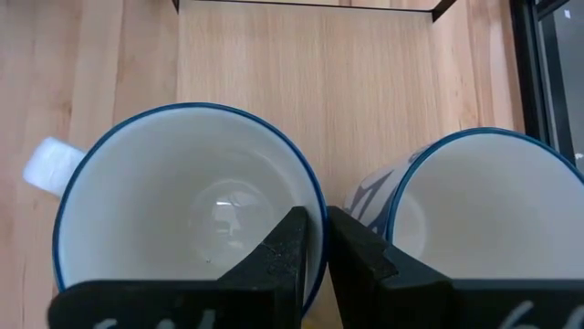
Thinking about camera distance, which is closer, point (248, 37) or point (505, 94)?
point (248, 37)

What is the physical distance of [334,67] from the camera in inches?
8.61

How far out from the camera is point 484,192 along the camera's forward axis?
138mm

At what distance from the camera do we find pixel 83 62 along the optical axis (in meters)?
0.349

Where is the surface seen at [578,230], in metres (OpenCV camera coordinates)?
(0.108, 0.023, 0.110)

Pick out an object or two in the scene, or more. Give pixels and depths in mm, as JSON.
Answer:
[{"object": "floral mug", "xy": [182, 210], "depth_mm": 138}]

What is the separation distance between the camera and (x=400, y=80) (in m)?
0.224

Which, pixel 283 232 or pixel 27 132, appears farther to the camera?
pixel 27 132

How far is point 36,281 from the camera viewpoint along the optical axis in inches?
12.27

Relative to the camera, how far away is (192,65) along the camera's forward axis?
207mm

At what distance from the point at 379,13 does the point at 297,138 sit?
0.119 m

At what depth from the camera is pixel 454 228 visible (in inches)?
6.34

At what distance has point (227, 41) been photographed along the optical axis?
21.2cm

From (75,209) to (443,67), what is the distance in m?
0.437

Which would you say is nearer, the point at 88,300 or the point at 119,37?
the point at 88,300

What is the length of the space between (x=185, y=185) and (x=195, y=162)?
0.014m

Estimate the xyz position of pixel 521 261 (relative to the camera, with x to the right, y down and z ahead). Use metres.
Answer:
(0.101, 0.040, 0.127)

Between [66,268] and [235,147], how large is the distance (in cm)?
7.2
